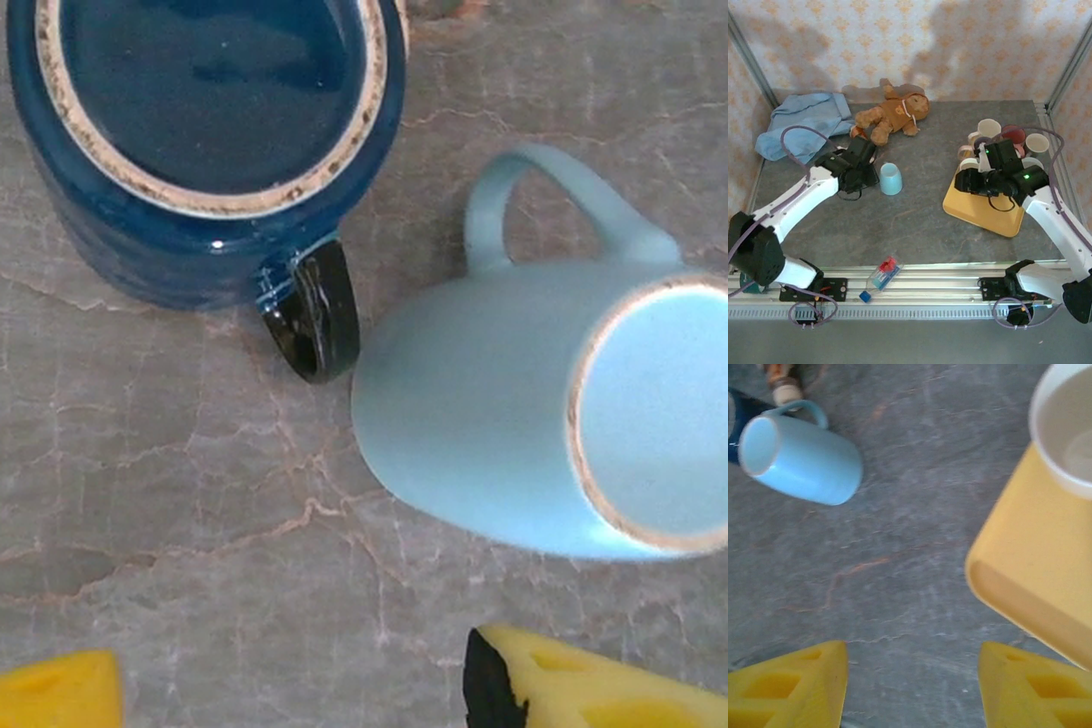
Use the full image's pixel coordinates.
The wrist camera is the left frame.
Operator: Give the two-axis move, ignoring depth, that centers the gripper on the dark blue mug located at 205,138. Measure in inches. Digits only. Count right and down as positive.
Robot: -0.7, -2.5
